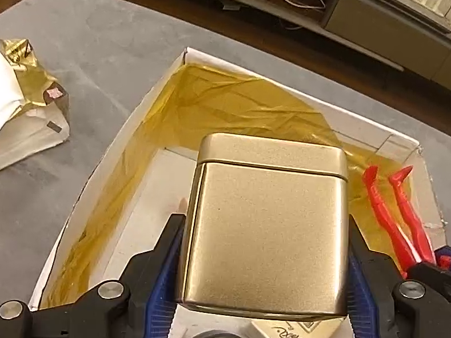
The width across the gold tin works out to 0.04 meters.
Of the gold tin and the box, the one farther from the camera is the box.
